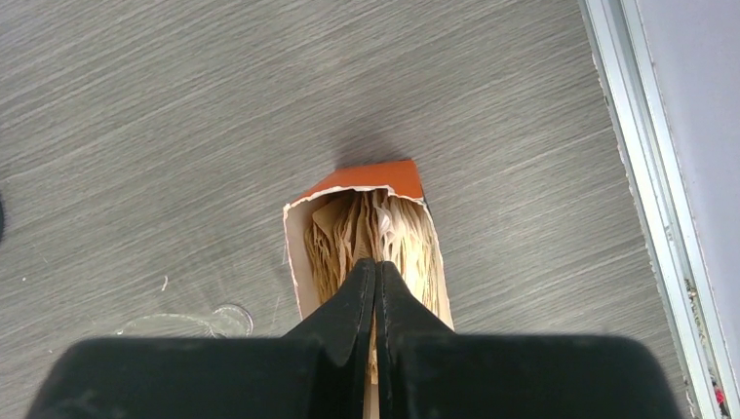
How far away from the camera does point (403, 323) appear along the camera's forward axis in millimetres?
87

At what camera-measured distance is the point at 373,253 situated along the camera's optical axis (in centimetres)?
17.2

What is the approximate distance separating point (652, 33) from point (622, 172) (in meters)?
0.098

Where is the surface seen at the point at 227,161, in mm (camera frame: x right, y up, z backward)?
(-95, 32, -285)

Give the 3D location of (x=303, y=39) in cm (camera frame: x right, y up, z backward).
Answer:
(-4.2, 10.7, -26.9)

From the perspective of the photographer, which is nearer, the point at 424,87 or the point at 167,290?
the point at 424,87

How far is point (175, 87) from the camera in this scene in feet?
0.910

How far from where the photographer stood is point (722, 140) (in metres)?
0.268

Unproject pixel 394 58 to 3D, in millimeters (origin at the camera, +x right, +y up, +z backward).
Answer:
(16, 96, -270)

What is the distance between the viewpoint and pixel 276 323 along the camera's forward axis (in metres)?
0.307

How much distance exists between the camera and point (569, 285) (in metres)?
0.295

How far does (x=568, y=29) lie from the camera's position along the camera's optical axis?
263 millimetres

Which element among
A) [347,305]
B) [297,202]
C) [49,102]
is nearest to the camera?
[347,305]

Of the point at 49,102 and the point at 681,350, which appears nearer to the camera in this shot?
the point at 49,102

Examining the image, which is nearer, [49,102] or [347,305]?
[347,305]

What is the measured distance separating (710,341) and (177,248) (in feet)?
1.364

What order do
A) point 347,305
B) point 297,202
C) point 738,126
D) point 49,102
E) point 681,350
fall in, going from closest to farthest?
point 347,305
point 297,202
point 738,126
point 49,102
point 681,350

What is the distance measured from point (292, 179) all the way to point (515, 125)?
152 mm

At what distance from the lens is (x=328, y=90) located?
0.275 m

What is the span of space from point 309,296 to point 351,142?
0.448 feet

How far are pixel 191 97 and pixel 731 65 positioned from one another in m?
0.332

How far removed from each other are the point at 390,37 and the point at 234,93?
10.6 cm

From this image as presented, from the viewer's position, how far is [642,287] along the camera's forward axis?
294 millimetres
